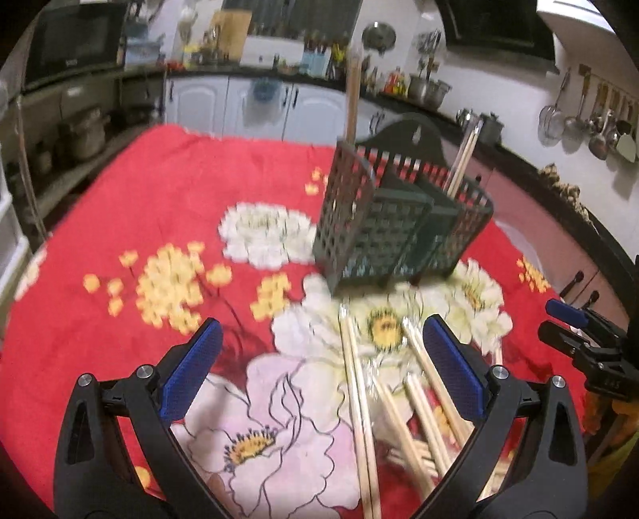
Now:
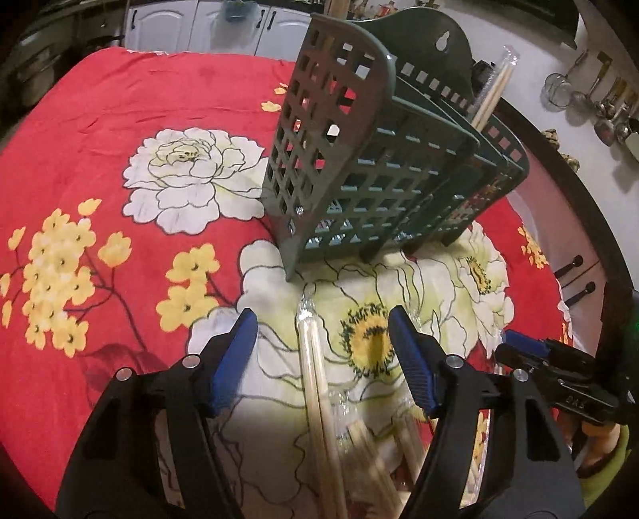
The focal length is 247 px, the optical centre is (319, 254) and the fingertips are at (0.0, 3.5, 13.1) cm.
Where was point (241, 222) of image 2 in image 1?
[302, 263]
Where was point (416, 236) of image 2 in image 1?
[417, 271]
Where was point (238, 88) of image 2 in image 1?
[283, 170]
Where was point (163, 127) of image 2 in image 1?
[236, 200]
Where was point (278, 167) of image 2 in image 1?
[324, 230]
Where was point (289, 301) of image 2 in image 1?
[333, 306]
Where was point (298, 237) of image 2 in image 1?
[337, 272]
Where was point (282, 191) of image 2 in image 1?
[328, 245]
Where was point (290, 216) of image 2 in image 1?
[333, 259]
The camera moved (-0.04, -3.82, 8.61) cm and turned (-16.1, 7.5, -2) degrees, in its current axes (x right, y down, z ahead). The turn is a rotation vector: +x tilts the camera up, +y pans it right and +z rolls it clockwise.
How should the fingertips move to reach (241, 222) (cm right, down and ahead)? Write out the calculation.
In image 1: (302, 263)
Lens distortion: small
Without the rotation = (302, 263) rotated by (16.1, -7.5, 2) degrees = (269, 191)
Parallax in y = 191 - 222 = -31 px
Pixels from centre = 191 - 254 = -63 px
Depth = (focal length · move down - pixels from centre · move ahead) / parallax = (247 · (-3.82) - (-63) · 8.61) / (-31) = (-943.54 - (-542.43)) / (-31) = -401.11 / (-31) = 12.9 cm
Right of the camera ≈ -4.3 cm
Down from the camera ≈ -1.7 cm
Offset = (right, down, depth) - fingertips = (-4.3, -1.7, 12.9) - (0.0, 3.5, 13.1) = (-4.3, -5.2, -0.2) cm
Would closing now pinch that exact spot? no
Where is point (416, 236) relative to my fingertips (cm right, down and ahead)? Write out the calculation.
In image 1: (417, 271)
Lens distortion: small
Without the rotation = (417, 271) rotated by (16.1, -7.5, 2) degrees = (383, 204)
Parallax in x = 383 - 416 = -33 px
Pixels from centre = 383 - 319 = 64 px
Depth = (focal length · move right - pixels from centre · move ahead) / parallax = (247 · (-0.04) - 64 · 8.61) / (-33) = (-9.88 - 551.04) / (-33) = -560.92 / (-33) = 17.0 cm
Right of the camera ≈ 7.1 cm
Down from the camera ≈ -1.3 cm
Offset = (right, down, depth) - fingertips = (7.1, -1.3, 17.0) - (0.0, 3.5, 13.1) = (7.1, -4.8, 3.9) cm
Would closing now pinch that exact spot? no
